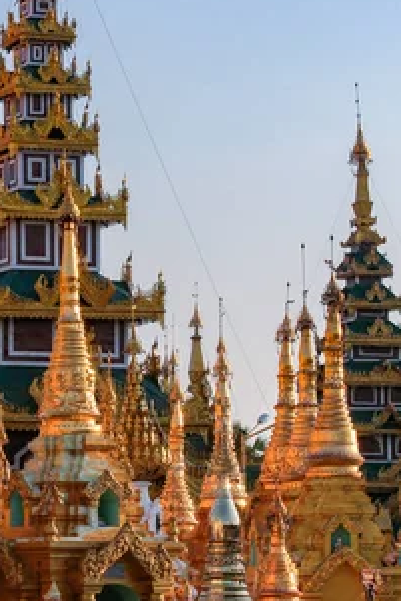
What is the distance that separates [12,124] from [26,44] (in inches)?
102

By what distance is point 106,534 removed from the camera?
42.4 m

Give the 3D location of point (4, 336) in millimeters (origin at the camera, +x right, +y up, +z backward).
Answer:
(-5286, -971, -74297)

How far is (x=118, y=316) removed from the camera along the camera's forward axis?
75246 mm

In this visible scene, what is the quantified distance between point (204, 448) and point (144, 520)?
32456 millimetres

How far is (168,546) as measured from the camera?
1712 inches

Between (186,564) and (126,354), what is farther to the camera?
(126,354)

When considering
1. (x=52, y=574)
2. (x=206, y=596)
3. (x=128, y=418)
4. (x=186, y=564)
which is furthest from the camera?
(x=128, y=418)

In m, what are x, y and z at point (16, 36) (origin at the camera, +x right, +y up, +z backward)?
(-5.06, 7.26, -75.82)

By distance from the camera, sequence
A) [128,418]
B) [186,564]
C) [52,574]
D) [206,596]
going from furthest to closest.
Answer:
[128,418]
[186,564]
[52,574]
[206,596]

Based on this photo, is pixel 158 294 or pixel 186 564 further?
pixel 158 294

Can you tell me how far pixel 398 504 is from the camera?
250 feet

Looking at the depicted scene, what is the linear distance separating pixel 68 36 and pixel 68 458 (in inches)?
1343

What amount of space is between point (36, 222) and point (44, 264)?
47.1 inches

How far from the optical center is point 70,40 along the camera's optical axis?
7632cm

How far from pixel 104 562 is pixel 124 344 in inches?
1359

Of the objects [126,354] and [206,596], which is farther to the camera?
[126,354]

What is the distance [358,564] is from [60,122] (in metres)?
24.9

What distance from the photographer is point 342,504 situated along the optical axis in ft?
180

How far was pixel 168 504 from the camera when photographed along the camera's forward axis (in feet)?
178

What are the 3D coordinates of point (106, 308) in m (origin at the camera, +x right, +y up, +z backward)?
(-2.56, -0.22, -75.18)

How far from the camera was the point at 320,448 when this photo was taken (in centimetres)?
5557

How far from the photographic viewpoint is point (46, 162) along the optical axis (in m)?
75.5
